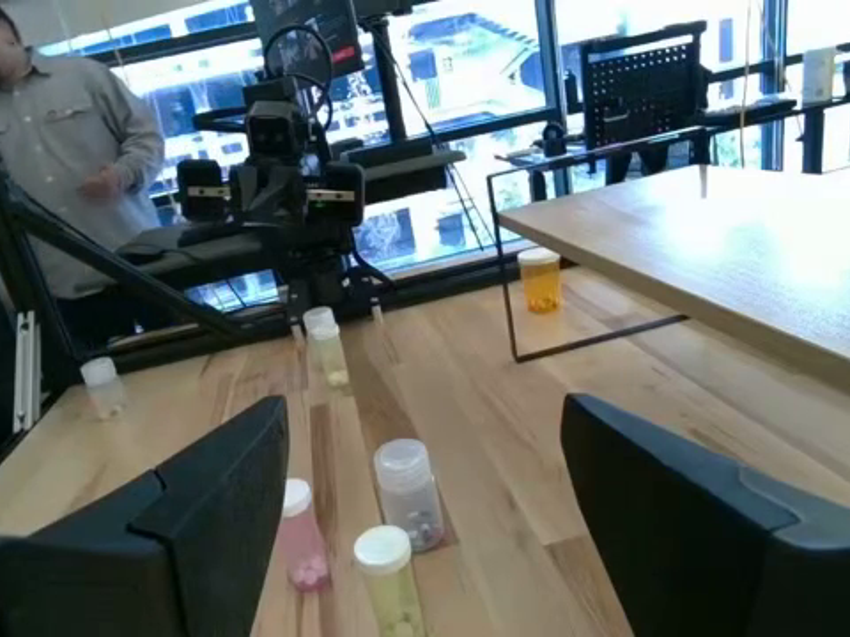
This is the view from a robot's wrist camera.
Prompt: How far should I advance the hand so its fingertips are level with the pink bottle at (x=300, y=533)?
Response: Looks like 15.8 cm.

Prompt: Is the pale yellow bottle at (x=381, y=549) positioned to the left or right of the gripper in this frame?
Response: It's left for the pale yellow bottle at (x=381, y=549).

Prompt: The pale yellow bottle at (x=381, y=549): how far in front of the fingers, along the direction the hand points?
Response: Estimated 11.3 cm.

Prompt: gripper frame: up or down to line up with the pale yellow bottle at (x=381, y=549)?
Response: Shift down.

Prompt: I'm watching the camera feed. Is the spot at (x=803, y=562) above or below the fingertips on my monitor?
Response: The spot at (x=803, y=562) appears below the fingertips in the frame.

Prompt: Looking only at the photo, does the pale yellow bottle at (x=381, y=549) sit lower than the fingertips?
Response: Yes.

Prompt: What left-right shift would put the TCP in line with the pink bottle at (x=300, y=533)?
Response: Approximately 5.5 cm to the left.

